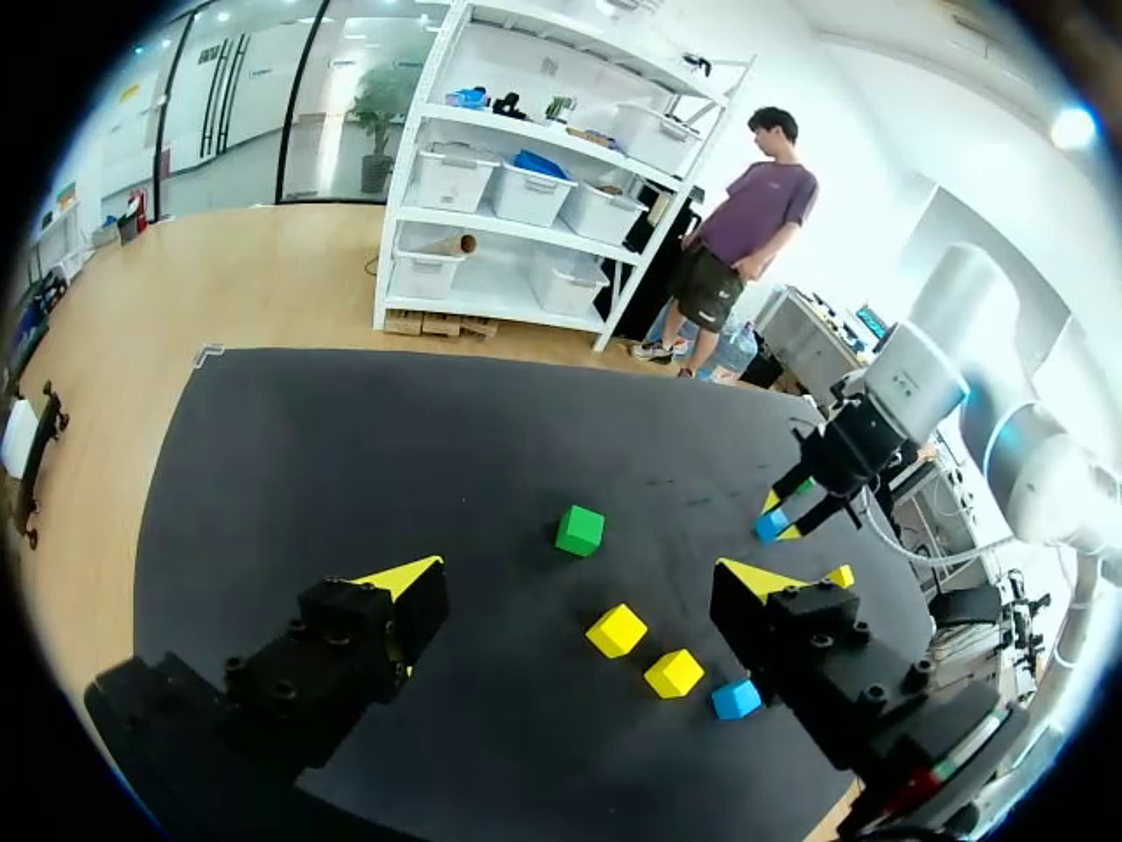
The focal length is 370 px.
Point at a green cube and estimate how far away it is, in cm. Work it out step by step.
Position in the image: (582, 527)
Opposite edges: (573, 553), (588, 510)
Size in the image = sqrt((588 - 573)**2 + (553 - 510)**2) = 46 px
Real size ~ 3.9 cm
Depth = focal length * real size / size in the image = 370 * 3.9 / 46 = 31.4 cm
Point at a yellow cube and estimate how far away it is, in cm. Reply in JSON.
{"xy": [617, 630], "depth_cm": 24.5}
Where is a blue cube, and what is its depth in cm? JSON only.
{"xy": [733, 700], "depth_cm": 23.0}
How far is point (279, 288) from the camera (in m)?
1.269
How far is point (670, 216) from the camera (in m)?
1.393
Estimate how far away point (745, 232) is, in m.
1.269
